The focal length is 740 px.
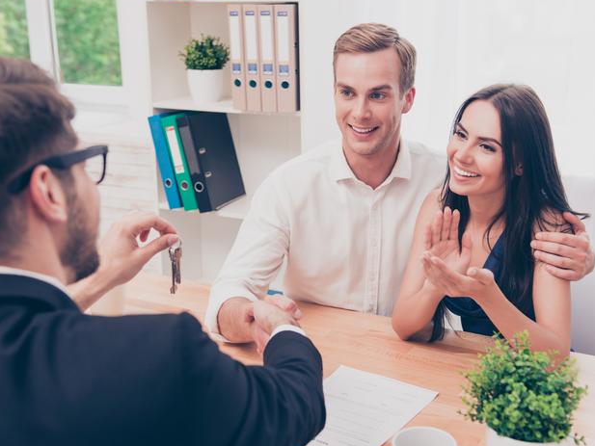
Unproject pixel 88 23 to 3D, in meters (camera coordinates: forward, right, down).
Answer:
(3.75, -1.06, -1.02)

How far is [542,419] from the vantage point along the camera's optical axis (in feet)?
3.41

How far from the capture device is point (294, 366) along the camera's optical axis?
3.50ft

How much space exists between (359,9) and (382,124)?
0.85 m

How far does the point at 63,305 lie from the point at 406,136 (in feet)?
6.71

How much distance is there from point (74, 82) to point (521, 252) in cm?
289

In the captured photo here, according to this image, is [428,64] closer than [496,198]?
No

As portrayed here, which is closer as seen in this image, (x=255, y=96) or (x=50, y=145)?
(x=50, y=145)

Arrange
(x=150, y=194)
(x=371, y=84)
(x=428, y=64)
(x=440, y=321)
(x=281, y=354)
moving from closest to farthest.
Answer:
(x=281, y=354) → (x=440, y=321) → (x=371, y=84) → (x=428, y=64) → (x=150, y=194)

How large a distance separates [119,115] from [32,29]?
0.68 meters

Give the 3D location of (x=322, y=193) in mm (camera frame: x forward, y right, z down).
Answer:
(2045, 70, -83)

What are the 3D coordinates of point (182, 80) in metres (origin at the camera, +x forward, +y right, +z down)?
(3.19, -0.50, -0.62)

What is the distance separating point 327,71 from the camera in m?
2.71

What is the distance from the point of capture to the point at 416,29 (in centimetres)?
267

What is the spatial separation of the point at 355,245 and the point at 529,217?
0.49 m

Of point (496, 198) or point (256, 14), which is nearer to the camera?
point (496, 198)

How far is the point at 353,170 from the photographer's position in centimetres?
205

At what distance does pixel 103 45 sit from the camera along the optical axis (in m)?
3.73

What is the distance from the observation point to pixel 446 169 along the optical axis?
203cm

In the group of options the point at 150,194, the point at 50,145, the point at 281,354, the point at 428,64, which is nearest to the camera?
the point at 50,145

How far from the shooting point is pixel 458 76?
105 inches

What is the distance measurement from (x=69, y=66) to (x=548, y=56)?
2.50 metres

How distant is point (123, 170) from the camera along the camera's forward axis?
322cm
